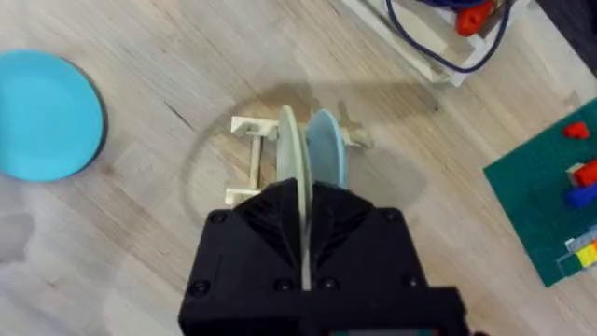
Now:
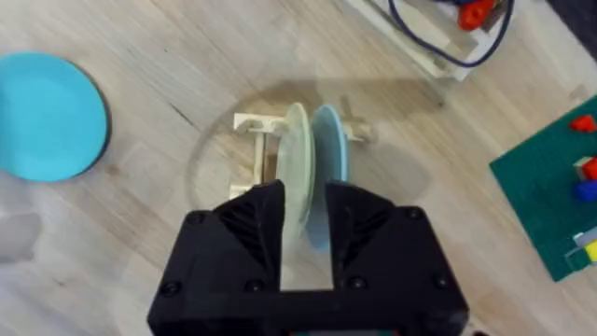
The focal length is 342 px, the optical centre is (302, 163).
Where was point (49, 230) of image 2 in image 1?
[42, 230]
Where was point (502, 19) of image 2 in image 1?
[498, 25]
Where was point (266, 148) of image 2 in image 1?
[263, 151]
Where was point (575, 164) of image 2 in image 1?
[567, 170]
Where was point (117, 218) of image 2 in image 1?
[111, 219]
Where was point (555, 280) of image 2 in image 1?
[546, 285]
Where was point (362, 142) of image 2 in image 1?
[359, 147]
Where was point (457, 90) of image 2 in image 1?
[453, 94]
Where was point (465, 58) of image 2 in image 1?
[462, 63]
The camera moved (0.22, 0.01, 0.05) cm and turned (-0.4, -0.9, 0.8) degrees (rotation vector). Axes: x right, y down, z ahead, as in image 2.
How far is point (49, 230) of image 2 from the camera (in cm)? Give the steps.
In image 1: (42, 230)
Lens distortion: small
With the camera's turn undone = (42, 230) rotated by (0.4, 0.9, -0.8) degrees = (52, 230)
Disparity in x = 52 − 49 = 3 px, too small to triangulate
Depth by eye ≈ 32.8 cm
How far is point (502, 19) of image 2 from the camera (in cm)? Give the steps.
In image 1: (498, 25)
Lens distortion: small
With the camera's turn undone = (498, 25) rotated by (0.4, 0.9, -0.8) degrees = (504, 18)
Disparity in x = 504 − 502 = 2 px, too small to triangulate
Depth by eye ≈ 28.2 cm
